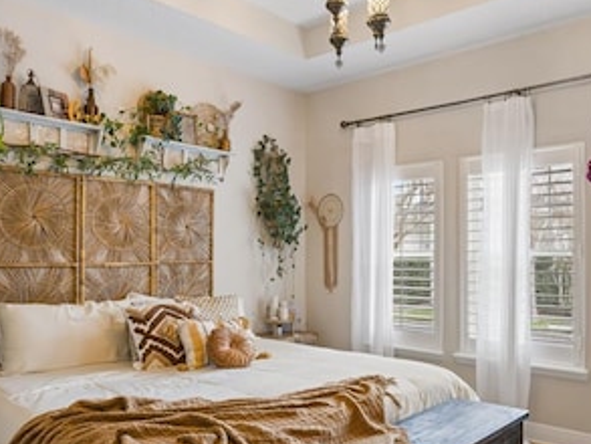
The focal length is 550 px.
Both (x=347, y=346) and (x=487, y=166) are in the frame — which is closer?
(x=487, y=166)

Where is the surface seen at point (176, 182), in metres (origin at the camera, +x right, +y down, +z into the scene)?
(-0.86, -0.28, 4.29)

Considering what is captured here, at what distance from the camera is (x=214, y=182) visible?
4523mm

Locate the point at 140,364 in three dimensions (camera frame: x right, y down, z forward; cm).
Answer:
(-84, 80, 313)

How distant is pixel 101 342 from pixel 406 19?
9.22 feet

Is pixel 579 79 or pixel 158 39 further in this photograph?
pixel 158 39

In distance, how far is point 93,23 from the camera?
3.91 metres

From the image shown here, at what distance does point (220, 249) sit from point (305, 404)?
2455 millimetres

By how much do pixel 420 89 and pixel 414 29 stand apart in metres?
0.72

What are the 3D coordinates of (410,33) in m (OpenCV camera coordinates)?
(0.81, -1.29, 3.81)

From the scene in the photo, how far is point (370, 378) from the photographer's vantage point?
8.48 ft

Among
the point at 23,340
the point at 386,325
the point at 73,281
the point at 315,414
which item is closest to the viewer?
the point at 315,414

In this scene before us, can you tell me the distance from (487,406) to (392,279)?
6.34 feet

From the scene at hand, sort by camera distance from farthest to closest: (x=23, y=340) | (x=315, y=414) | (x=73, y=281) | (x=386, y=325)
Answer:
(x=386, y=325) > (x=73, y=281) > (x=23, y=340) > (x=315, y=414)

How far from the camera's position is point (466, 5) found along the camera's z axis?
11.2ft

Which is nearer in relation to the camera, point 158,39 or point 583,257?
point 583,257

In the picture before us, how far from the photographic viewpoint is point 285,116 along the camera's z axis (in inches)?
201

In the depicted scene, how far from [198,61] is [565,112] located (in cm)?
275

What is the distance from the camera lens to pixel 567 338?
3.46m

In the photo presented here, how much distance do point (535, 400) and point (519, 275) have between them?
88cm

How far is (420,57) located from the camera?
4301 mm

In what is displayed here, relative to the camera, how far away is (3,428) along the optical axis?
2.40 metres

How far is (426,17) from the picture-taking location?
143 inches
